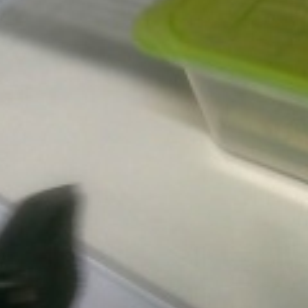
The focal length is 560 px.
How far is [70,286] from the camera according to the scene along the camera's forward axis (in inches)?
3.66

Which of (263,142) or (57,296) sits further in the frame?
(263,142)

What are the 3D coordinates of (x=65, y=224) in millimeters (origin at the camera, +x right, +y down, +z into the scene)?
(-15, 12, 93)

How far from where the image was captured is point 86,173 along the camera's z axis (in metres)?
0.204

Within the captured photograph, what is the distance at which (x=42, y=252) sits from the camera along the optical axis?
7.9 centimetres

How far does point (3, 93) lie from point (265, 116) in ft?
0.413

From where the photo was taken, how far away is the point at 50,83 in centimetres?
24.5

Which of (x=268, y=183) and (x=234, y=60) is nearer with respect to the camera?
(x=234, y=60)

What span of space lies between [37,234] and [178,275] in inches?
3.52

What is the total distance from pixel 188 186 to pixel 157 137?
1.09 inches

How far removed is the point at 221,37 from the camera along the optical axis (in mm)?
169

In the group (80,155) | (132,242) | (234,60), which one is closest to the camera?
(234,60)

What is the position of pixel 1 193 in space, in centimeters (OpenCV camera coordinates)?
(-5.6, 1.5, 20.4)

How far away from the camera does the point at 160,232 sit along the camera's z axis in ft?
0.587

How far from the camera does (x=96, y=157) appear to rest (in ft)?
0.681

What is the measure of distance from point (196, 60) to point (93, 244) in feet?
0.223

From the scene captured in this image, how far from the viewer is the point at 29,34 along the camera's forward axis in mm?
275

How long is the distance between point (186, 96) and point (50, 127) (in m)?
0.055

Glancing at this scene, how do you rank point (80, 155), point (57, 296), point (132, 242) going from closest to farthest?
point (57, 296)
point (132, 242)
point (80, 155)

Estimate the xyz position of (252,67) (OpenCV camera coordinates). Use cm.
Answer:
(2.6, -2.2, 14.9)

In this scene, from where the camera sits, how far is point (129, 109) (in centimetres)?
22.3

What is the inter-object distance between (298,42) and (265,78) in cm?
9.7
